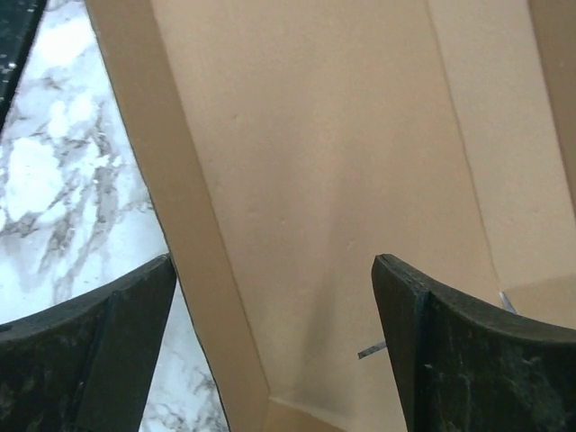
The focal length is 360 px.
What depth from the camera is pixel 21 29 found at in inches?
10.04

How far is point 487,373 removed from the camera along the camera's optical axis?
67mm

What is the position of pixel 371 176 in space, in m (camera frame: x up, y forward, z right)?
(0.028, 0.240, 0.055)

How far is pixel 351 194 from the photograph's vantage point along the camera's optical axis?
0.786 ft

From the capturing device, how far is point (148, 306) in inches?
4.66

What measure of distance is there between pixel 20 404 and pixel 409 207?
22.5 centimetres

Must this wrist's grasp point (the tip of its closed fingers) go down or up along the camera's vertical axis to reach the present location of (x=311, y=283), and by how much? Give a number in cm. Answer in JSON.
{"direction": "down", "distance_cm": 2.6}

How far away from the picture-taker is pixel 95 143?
0.252m

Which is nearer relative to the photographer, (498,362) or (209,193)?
(498,362)

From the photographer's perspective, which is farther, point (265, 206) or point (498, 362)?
point (265, 206)

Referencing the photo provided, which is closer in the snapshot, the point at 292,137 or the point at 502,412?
the point at 502,412

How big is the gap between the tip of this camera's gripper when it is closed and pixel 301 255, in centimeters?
9.0

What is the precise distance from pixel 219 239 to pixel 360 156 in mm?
109

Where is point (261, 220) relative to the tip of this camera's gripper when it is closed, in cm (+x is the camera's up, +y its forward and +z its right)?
(1.7, 8.7, -1.2)

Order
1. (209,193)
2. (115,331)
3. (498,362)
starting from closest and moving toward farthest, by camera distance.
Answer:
(498,362) < (115,331) < (209,193)

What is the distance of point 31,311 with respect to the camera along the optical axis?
0.239 m

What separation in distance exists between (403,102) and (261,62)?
100 millimetres

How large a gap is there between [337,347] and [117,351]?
17.2 centimetres

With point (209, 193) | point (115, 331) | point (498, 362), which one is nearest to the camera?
point (498, 362)

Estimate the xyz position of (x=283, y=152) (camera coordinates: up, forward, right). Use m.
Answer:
(0.043, 0.236, -0.004)

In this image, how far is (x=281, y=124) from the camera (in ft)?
0.772

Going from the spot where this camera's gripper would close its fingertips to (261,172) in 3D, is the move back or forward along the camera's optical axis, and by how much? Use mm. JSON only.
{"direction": "forward", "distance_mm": 86}

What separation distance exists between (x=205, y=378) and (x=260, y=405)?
4.3 centimetres

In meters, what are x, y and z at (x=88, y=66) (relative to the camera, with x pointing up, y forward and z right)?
(0.111, 0.257, -0.147)

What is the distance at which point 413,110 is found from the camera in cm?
24.1

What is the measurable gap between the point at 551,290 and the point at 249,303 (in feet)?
0.697

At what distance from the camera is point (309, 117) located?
0.775 feet
